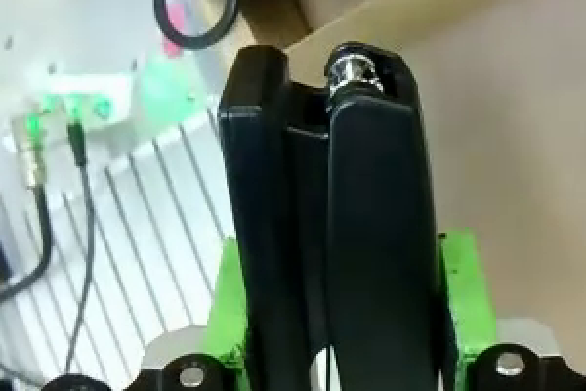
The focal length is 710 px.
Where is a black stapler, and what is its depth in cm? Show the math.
Position in the image: (358, 188)
Edges: (248, 294), (437, 267)
Apparent size = sqrt((437 - 248)^2 + (294 - 267)^2) = 191 px
Actual size: about 3.3 cm
Depth = focal length * actual size / apparent size = 710 * 3.3 / 191 = 12.3 cm
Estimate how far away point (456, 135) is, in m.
0.314
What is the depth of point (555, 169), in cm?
29.3
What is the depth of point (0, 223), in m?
0.650
